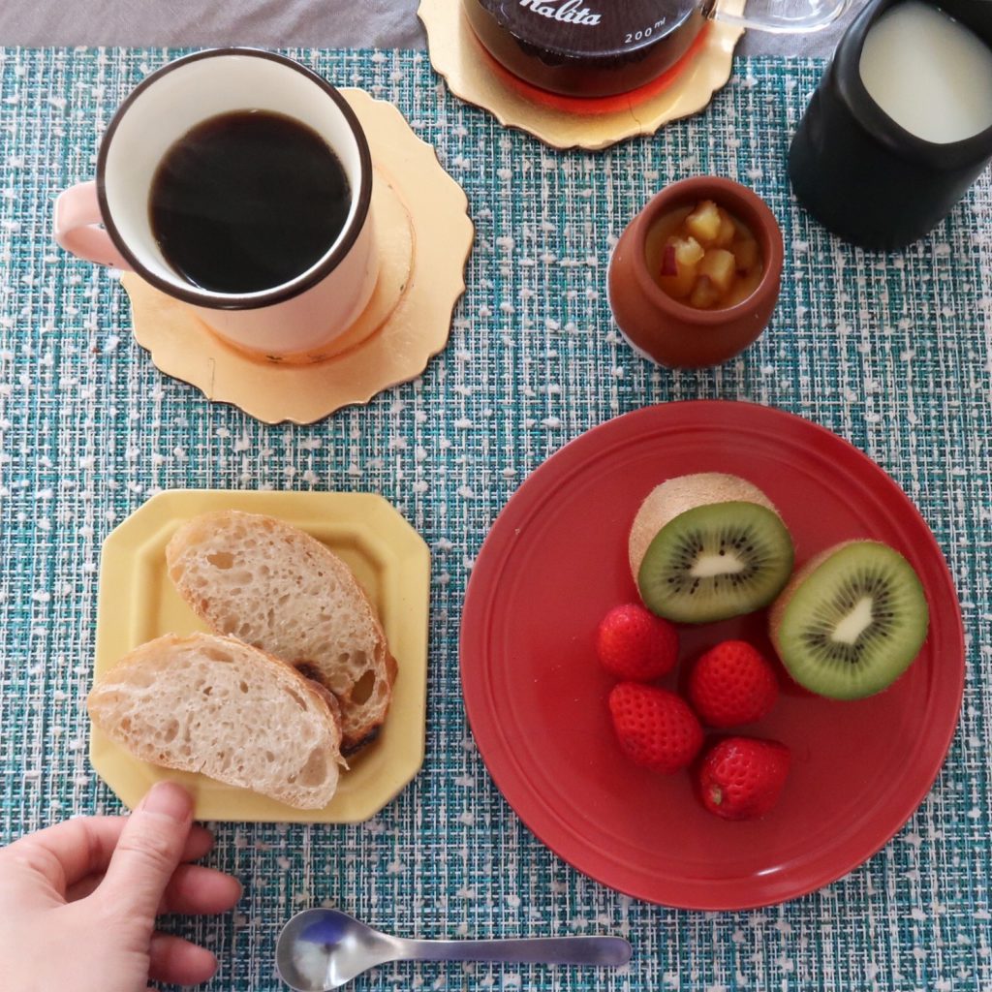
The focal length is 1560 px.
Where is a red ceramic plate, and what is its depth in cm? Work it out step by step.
Location: (569, 679)
Opposite edges: (556, 453), (834, 878)
Span in pixels = √((834 − 556)² + (878 − 453)²) = 508 px
Real span ≈ 16.8 cm
Distance from the camera = focal length × real span ÷ span in pixels = 1560 × 16.8 ÷ 508 = 51.6 cm
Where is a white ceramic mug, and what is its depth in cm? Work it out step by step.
Location: (140, 153)
Opposite edges: (123, 102), (356, 317)
Span in pixels = √((356 − 123)² + (317 − 102)²) = 317 px
Real span ≈ 9.4 cm
Distance from the camera = focal length × real span ÷ span in pixels = 1560 × 9.4 ÷ 317 = 46.3 cm
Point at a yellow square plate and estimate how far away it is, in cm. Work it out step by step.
Location: (167, 611)
Opposite edges: (101, 584), (425, 686)
Span in pixels = √((425 − 101)² + (686 − 584)²) = 340 px
Real span ≈ 11.4 cm
Distance from the camera = focal length × real span ÷ span in pixels = 1560 × 11.4 ÷ 340 = 52.3 cm
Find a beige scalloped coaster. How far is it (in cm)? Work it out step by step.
Location: (383, 325)
Opposite edges: (210, 399), (466, 200)
Span in pixels = √((466 − 210)² + (399 − 200)²) = 324 px
Real span ≈ 11.1 cm
Distance from the camera = focal length × real span ÷ span in pixels = 1560 × 11.1 ÷ 324 = 53.4 cm
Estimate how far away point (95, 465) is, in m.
0.535
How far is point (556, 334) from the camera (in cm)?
53.9
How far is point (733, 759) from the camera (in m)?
0.494
